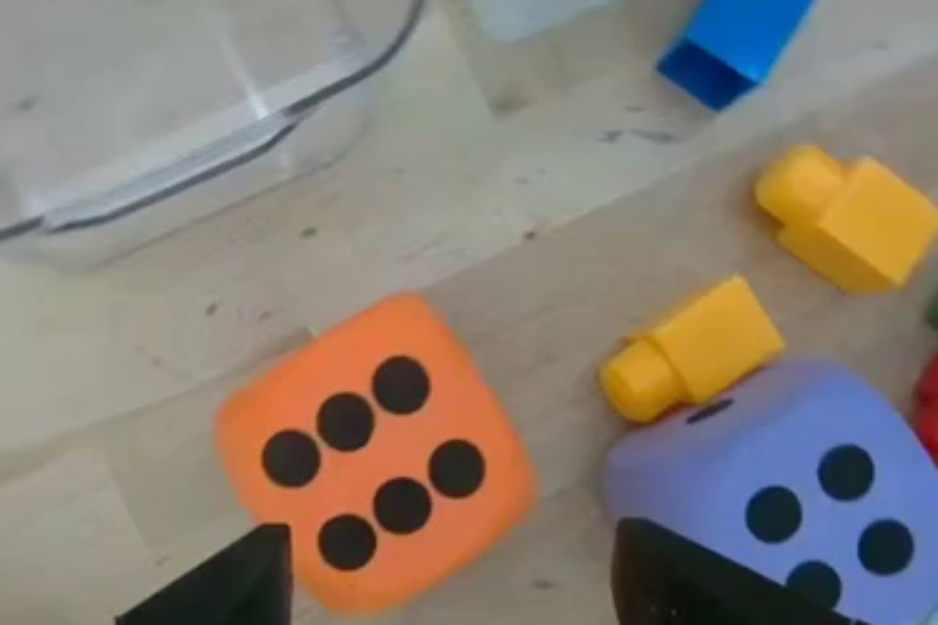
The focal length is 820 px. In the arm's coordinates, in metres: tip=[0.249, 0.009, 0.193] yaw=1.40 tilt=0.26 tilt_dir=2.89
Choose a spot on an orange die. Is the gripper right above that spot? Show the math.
Orange die: pixel (372, 455)
Spot straight below the gripper: (400, 434)
Gap right in the picture: about -0.008 m
Gap up in the picture: about -0.006 m
Picture right, in the arm's axes = (cos(yaw), sin(yaw)) = (cos(1.40), sin(1.40)) = (0.170, 0.985)
Picture up, in the arm's axes = (-sin(yaw), cos(yaw)) = (-0.985, 0.170)
Move = gap right * picture right + gap up * picture up = -0.008 * (0.170, 0.985) + (-0.006) * (-0.985, 0.170) = (0.005, -0.009) m
Target = tip + move = (0.249, 0.009) + (0.005, -0.009) = (0.254, 0.000) m
Length of the move = sqrt(0.005^2 + (-0.009)^2) = 0.010 m
Lined up (within 0.02 m)? 0.010 < 0.02, so yes
